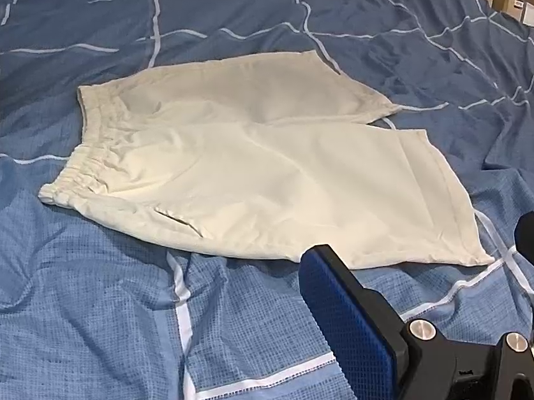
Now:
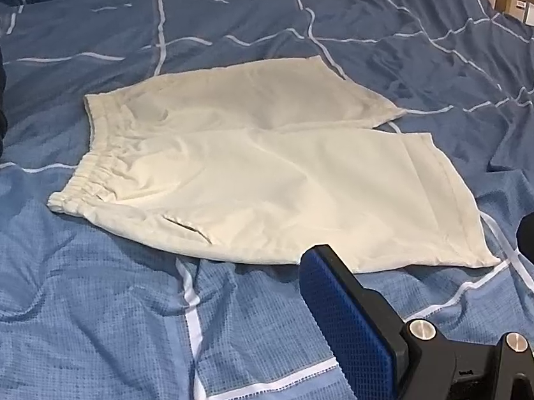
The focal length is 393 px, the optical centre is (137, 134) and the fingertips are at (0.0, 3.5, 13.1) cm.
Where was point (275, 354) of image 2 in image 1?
[266, 350]
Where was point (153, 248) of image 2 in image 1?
[144, 241]
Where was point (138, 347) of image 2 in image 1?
[127, 341]
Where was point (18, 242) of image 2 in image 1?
[9, 234]
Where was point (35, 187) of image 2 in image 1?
[26, 178]
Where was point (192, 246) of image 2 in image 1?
[184, 240]
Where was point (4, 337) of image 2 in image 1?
out of view
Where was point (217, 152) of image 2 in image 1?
[210, 145]
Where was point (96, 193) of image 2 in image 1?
[87, 185]
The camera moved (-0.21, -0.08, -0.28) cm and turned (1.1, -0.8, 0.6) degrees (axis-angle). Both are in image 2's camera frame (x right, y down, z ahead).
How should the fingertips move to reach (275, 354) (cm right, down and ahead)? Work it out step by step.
Same point in image 1: (266, 350)
Lens distortion: too large to triangulate
Estimated depth ≈ 19.9 cm
Right of the camera ≈ 8.3 cm
Down from the camera ≈ 13.3 cm
From the fingertips = (right, down, depth) - fingertips = (8.3, 13.3, 19.9) - (0.0, 3.5, 13.1) = (8.3, 9.8, 6.8) cm
Would closing now pinch that exact spot? no
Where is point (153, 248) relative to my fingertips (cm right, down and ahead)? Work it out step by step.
Same point in image 1: (144, 241)
Lens distortion: small
Without the rotation = (144, 241) rotated by (-1.1, 0.8, -0.6) degrees = (151, 249)
Shift in x = 151 - 153 = -2 px, too small to triangulate
Estimated depth ≈ 29.7 cm
Right of the camera ≈ 1.2 cm
Down from the camera ≈ 8.9 cm
From the fingertips = (right, down, depth) - fingertips = (1.2, 8.9, 29.7) - (0.0, 3.5, 13.1) = (1.2, 5.4, 16.6) cm
Would closing now pinch that exact spot? no
